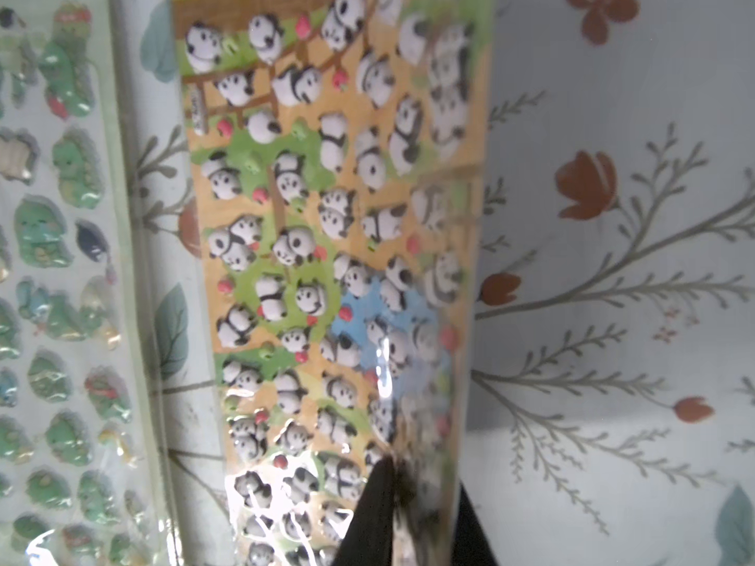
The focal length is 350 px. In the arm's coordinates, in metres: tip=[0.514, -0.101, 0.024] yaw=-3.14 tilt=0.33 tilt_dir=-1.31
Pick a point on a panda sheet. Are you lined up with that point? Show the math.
Panda sheet: at (324, 235)
Where the gripper would land: (423, 456)
Gap right in the image ~ -0.027 m
Gap up in the image ~ 0.062 m
Image right, in the arm's axes = (cos(yaw), sin(yaw)) = (cos(-3.14), sin(-3.14)) = (-1.000, -0.002)
Image up, in the arm's axes = (-sin(yaw), cos(yaw)) = (0.002, -1.000)
Move = gap right * image right + gap up * image up = -0.027 * (-1.000, -0.002) + 0.062 * (0.002, -1.000) = (0.027, -0.062) m
Goal = tip + move = (0.514, -0.101) + (0.027, -0.062) = (0.541, -0.163) m
Length of the move = sqrt(0.027**2 + (-0.062)**2) = 0.068 m
Lined up (within 0.02 m)? 0.068 >= 0.02, so no
